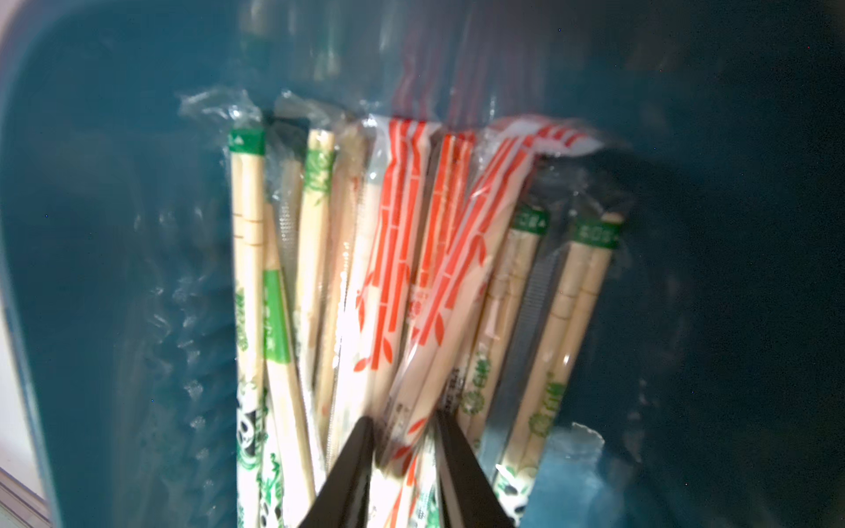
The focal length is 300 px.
In the end effector's frame, what displacement reaches the box at pixel (115, 229)? (in millimeters) Roughly is fine. Just the number. Use signs: + is right and down and forward.
[-79, -60, +11]
